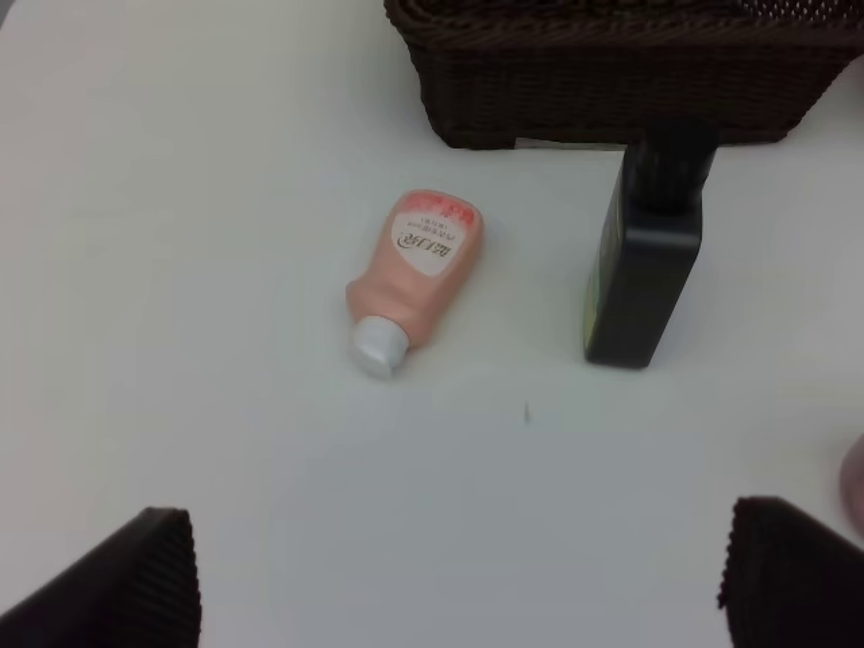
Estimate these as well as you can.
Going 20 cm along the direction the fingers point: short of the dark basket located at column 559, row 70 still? yes
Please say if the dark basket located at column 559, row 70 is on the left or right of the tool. right
